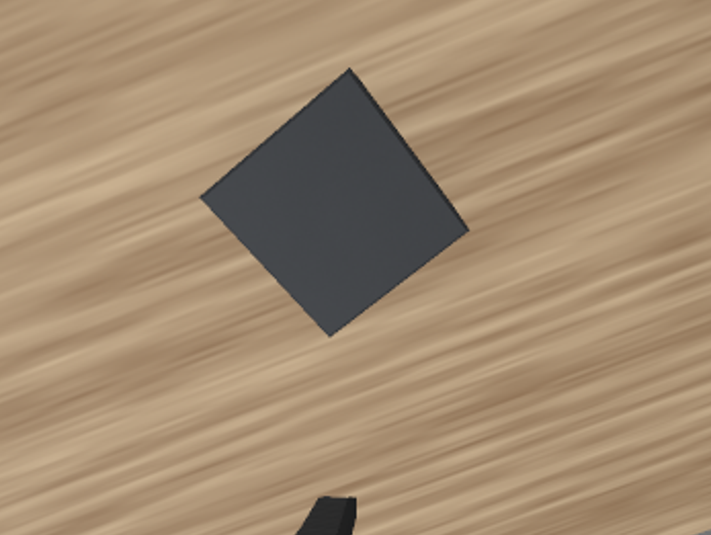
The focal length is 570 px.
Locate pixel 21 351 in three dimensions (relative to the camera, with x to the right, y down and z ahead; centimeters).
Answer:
(-9.8, 2.6, 18.6)

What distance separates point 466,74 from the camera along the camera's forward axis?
0.158 metres

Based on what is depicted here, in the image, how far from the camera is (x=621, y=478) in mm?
188

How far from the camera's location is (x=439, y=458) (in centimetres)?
18.9

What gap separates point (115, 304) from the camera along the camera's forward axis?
18.0cm

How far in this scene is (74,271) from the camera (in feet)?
0.586

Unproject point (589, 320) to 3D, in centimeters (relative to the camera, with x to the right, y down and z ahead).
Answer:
(7.5, 1.7, 17.4)

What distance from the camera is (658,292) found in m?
0.170

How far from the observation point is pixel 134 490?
197mm

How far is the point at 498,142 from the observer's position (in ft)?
0.532

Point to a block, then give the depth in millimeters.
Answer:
(337,206), 128 millimeters
